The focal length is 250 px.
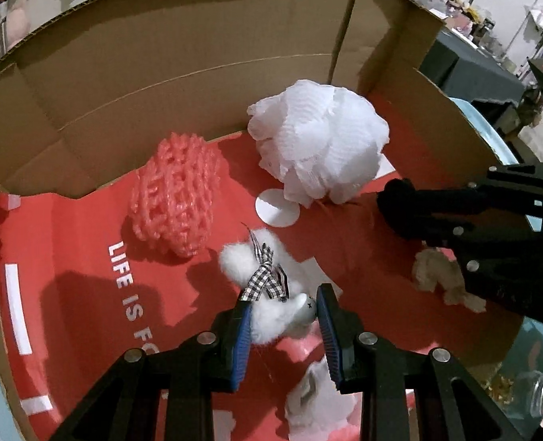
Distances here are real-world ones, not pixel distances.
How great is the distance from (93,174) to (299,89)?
15.9 cm

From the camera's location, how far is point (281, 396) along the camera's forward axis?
117 millimetres

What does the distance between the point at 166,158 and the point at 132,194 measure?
2.6cm

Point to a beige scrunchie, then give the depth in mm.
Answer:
(436, 277), 139 mm

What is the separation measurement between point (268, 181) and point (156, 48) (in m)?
0.121

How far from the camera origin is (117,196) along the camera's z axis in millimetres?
163

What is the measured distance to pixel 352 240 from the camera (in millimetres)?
168

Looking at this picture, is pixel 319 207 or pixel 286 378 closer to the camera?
pixel 286 378

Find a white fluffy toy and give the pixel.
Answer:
(272, 293)

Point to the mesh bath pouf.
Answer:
(320,149)

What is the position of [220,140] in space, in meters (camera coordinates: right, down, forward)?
(-0.042, -0.066, 0.193)

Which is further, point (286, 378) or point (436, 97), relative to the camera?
point (436, 97)

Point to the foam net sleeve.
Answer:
[174, 197]

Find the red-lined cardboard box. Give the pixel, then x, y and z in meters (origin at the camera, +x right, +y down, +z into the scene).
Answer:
(428, 105), at (0.137, -0.104, 0.170)

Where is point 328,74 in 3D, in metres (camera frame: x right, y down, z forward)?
(0.046, -0.123, 0.178)

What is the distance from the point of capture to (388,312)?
14.6cm

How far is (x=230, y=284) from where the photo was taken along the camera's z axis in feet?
0.476

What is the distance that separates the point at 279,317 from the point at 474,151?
0.195 metres

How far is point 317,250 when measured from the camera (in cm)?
16.1

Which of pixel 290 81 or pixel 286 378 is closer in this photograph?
pixel 286 378

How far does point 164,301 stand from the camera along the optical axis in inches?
5.37

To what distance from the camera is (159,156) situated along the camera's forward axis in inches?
4.74
